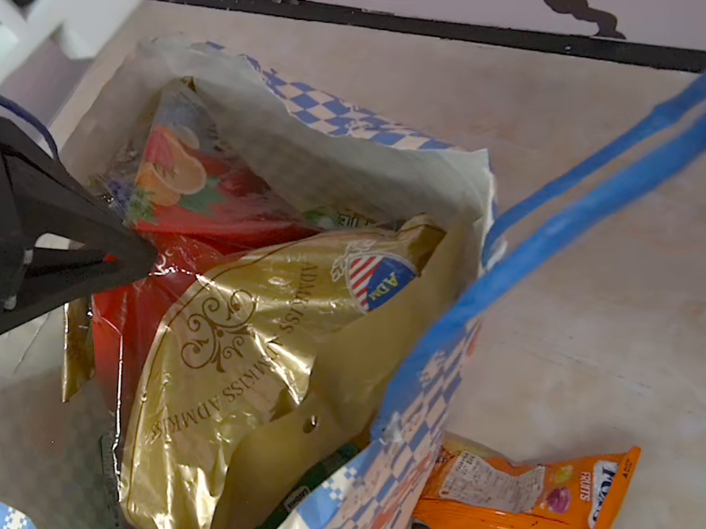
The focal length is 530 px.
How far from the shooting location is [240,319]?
0.713ft

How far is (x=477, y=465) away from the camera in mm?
424

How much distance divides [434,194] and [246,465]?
0.137 metres

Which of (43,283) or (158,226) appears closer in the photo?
(43,283)

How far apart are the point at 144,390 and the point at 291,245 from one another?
3.34 inches

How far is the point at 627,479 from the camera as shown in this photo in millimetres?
379

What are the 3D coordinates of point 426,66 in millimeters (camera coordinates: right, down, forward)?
(65, -189, 618)

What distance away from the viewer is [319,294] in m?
0.223

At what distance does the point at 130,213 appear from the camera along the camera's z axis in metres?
0.227

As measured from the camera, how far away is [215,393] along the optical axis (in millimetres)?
210

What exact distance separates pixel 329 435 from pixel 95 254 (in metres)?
0.120

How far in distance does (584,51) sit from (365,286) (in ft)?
1.568

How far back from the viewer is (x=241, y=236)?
0.239 meters

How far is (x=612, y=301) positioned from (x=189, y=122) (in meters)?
0.349

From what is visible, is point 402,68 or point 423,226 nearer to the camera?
point 423,226

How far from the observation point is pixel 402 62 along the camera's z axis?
62.8 centimetres

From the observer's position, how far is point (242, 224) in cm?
24.9

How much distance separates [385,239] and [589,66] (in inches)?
16.79

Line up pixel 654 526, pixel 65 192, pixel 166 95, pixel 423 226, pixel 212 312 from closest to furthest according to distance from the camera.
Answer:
pixel 65 192 < pixel 212 312 < pixel 423 226 < pixel 166 95 < pixel 654 526

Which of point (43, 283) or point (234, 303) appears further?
point (234, 303)

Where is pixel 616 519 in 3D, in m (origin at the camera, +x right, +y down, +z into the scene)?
(0.167, 0.161, 0.412)

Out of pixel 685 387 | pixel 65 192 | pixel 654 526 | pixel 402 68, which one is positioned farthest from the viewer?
pixel 402 68

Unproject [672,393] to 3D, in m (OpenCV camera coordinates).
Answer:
(0.209, 0.087, 0.446)
